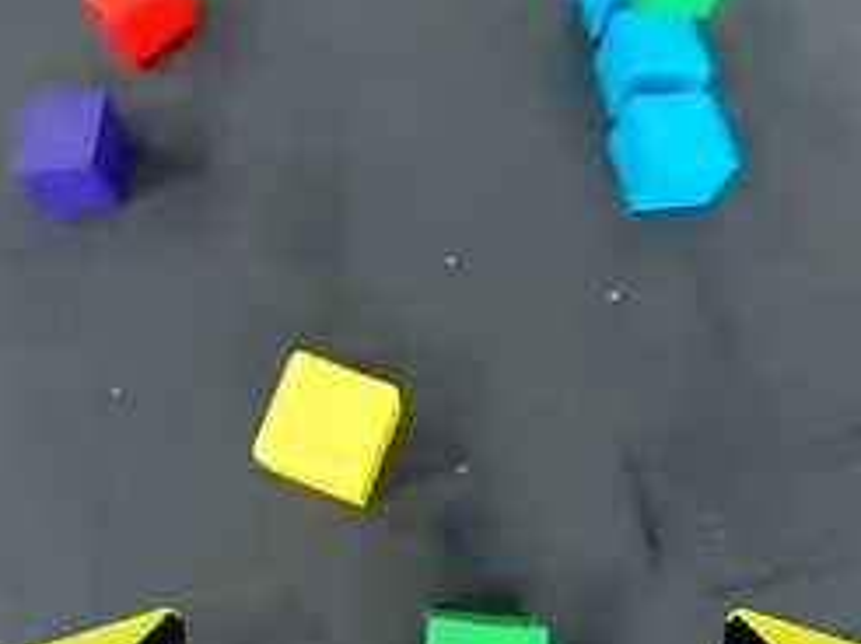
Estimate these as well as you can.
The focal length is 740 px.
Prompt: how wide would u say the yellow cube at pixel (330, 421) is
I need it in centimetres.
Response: 3.3

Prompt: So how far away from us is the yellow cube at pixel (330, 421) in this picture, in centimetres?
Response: 18.6

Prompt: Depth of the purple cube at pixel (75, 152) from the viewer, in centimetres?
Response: 19.9

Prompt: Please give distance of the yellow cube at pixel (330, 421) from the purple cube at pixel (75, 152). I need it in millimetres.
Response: 120

